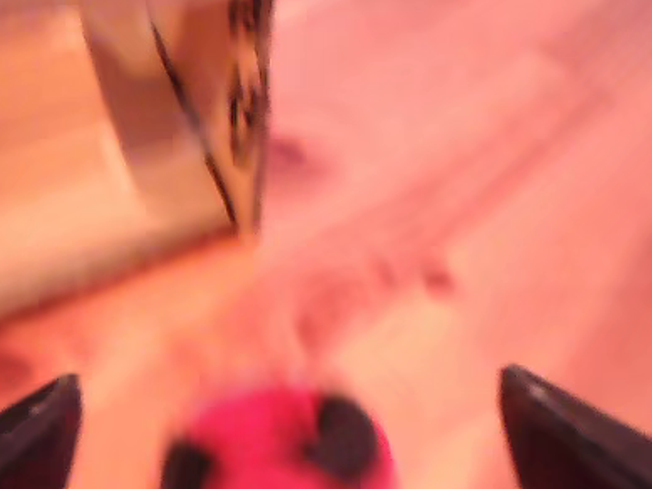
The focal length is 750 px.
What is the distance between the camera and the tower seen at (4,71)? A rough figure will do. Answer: That's 0.30 meters.
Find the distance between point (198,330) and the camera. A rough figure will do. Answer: The depth is 0.24 meters.
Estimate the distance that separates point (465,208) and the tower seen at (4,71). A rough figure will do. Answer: Looks like 0.20 meters.
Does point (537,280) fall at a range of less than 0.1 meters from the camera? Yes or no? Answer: no
